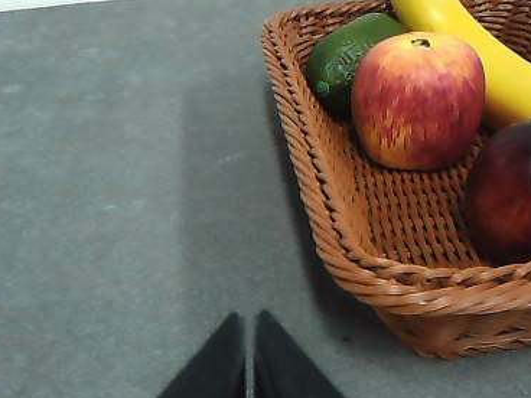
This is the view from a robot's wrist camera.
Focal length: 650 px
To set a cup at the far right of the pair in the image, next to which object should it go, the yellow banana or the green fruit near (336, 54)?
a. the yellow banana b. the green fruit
a

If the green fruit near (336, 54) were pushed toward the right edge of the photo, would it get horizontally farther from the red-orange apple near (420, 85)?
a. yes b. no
b

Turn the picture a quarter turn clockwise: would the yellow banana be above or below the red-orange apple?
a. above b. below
b

